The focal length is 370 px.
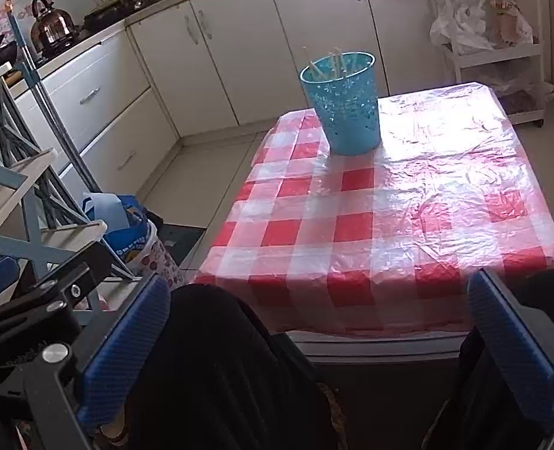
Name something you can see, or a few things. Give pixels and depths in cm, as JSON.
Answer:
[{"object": "white trolley", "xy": [487, 24], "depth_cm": 100.0}, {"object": "chopsticks", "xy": [337, 64], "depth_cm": 63.9}]

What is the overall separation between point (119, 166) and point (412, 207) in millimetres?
1387

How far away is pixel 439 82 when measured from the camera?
135.2 cm

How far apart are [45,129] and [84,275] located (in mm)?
1301

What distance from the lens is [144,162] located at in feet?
5.546

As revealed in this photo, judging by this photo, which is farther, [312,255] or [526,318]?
[312,255]

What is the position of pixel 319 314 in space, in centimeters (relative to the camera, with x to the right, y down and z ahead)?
(5.7, 12.7, 50.3)

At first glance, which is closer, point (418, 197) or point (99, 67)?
point (418, 197)

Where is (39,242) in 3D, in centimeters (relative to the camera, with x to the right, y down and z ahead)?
(-36.4, 4.0, 47.6)

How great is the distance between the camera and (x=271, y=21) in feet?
4.453

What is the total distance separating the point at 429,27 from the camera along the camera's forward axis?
119.2 cm

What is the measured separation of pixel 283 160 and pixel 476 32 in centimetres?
85.5

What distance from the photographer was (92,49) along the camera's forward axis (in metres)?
1.329

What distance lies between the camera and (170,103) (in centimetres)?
178.7

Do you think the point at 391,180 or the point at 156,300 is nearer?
the point at 156,300

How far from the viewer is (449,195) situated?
1.634 feet

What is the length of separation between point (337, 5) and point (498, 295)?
1456mm

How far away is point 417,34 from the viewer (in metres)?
1.230
